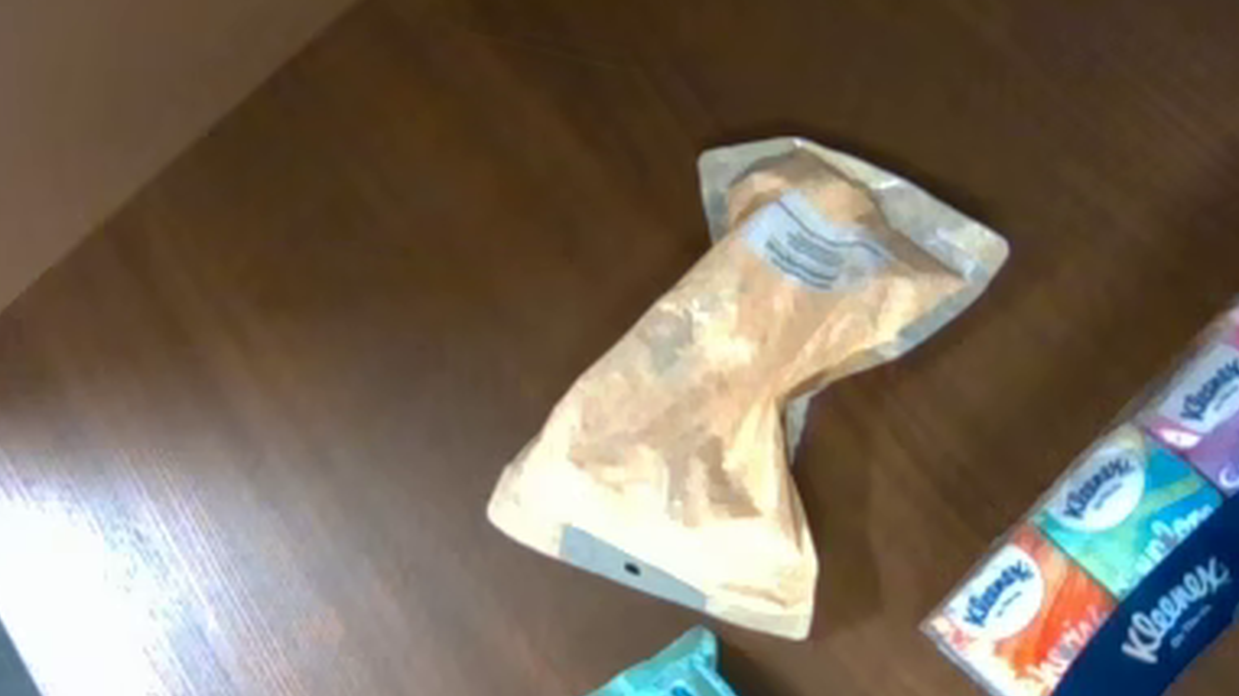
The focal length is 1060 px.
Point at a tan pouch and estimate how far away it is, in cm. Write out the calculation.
Location: (642, 492)
Opposite edges: (636, 587), (861, 161)
Size in the image = √((861 − 636)² + (587 − 161)²) = 482 px
Actual size ≈ 21.5 cm
Distance from the camera = focal length × actual size ÷ size in the image = 1060 × 21.5 ÷ 482 = 47.3 cm
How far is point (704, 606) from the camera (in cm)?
44.9
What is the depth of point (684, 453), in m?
0.45
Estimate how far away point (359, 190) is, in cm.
54.4
